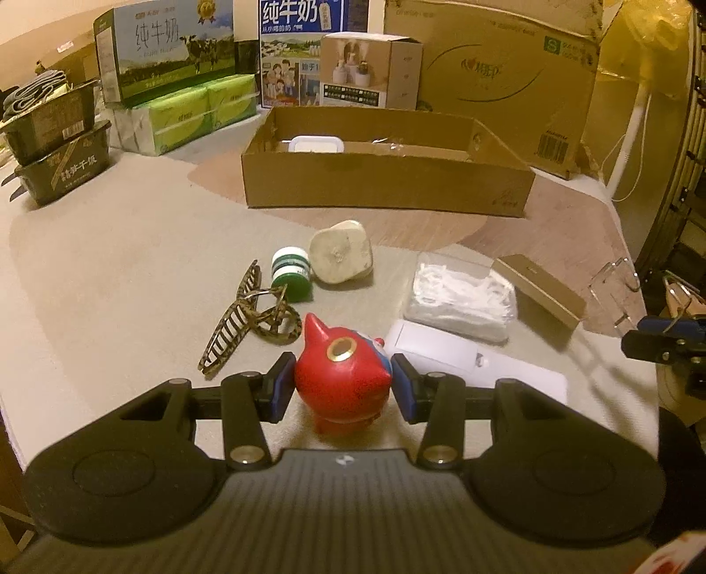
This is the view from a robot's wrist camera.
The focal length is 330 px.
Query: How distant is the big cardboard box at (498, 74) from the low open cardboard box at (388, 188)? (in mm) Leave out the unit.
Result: 355
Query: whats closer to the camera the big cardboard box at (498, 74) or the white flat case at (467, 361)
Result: white flat case
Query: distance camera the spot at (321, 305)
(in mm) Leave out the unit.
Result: 256
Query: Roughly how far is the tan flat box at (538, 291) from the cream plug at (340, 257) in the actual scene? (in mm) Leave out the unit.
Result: 159
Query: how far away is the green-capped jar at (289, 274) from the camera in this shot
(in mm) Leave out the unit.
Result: 240
